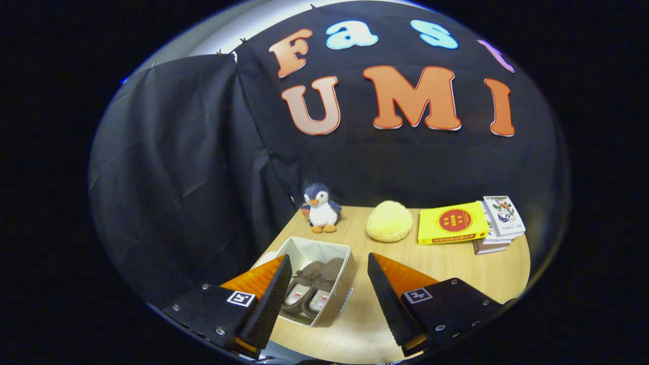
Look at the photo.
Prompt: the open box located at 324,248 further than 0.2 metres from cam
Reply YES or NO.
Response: YES

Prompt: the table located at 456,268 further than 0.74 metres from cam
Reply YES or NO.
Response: NO

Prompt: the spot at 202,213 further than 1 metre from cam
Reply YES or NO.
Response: NO

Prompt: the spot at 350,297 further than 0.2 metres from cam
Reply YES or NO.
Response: YES

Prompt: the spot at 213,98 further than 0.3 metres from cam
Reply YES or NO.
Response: YES

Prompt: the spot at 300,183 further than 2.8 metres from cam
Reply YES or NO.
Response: NO

